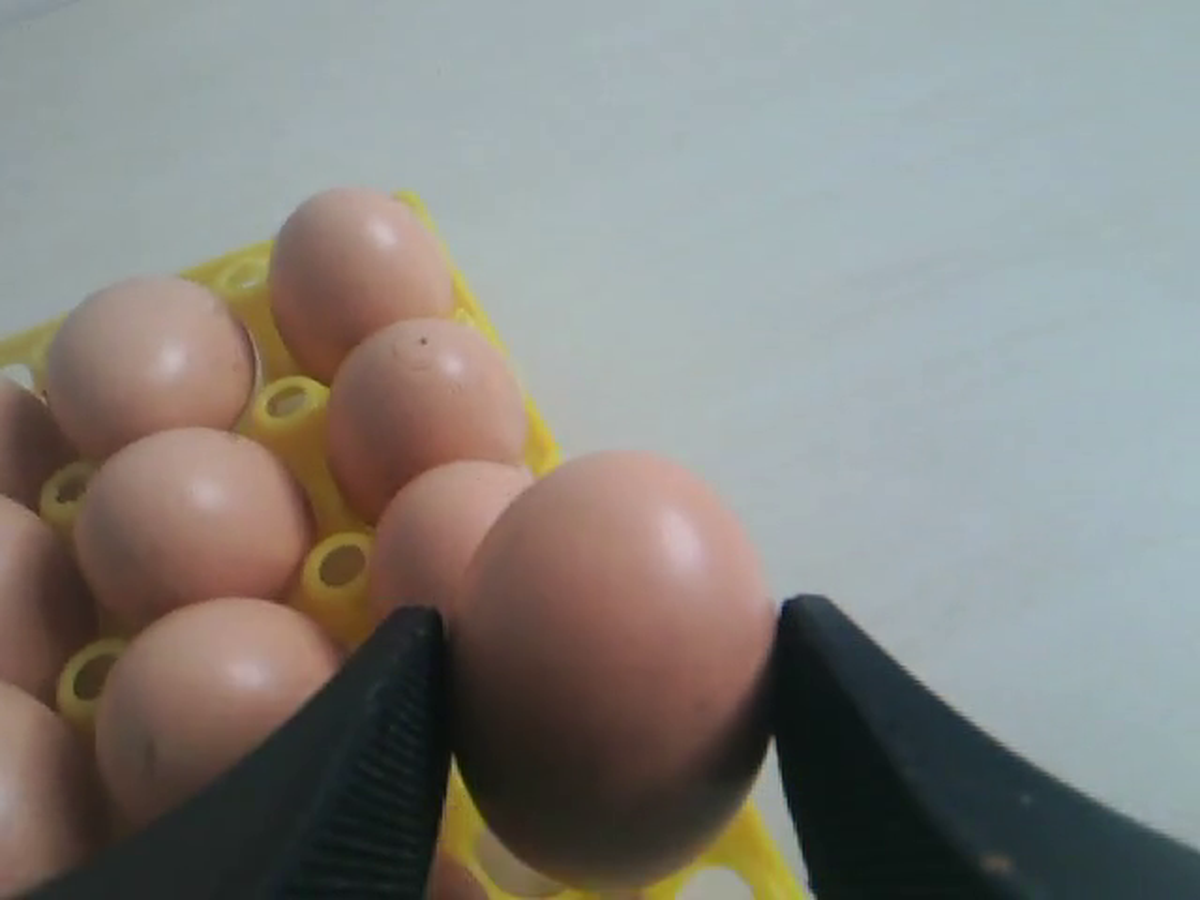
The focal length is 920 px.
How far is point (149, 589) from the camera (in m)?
0.165
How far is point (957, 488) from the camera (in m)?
0.232
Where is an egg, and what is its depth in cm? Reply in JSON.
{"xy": [604, 752], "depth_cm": 9.8}
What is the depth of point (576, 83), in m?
0.350
